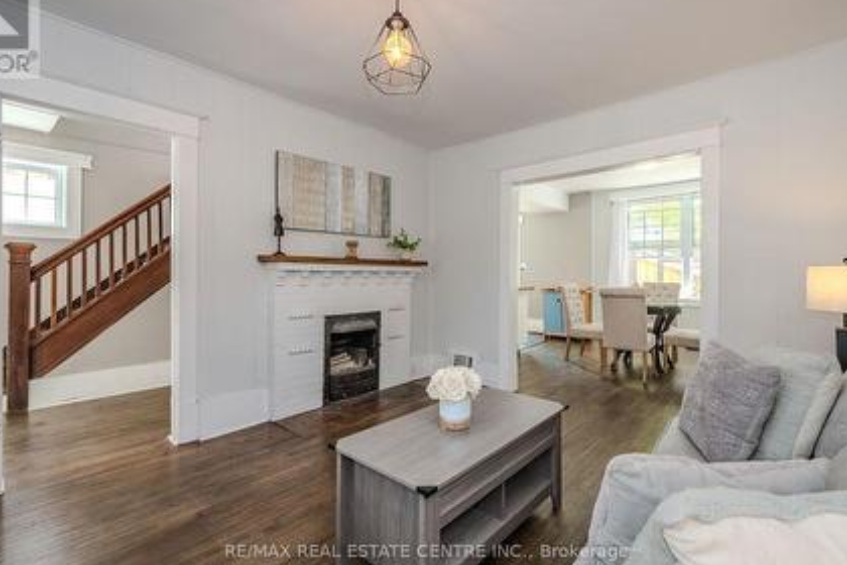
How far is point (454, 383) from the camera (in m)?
1.80
